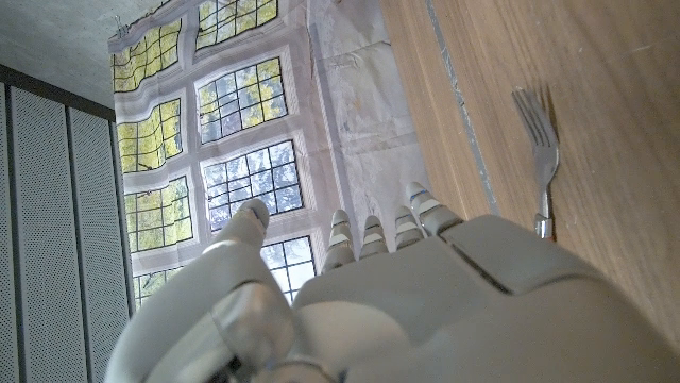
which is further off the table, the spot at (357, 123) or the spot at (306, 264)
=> It's the spot at (306, 264).
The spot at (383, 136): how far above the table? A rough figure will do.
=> Its height is 0.07 m.
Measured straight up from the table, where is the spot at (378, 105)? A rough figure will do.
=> Its height is 0.07 m.
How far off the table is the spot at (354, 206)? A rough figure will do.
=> It's 0.18 m up.
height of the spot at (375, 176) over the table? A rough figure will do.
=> Its height is 0.11 m.
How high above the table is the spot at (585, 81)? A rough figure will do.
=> Its height is 0.00 m.
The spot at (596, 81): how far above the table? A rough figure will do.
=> Its height is 0.00 m.
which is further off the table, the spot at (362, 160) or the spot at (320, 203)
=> The spot at (320, 203) is higher.
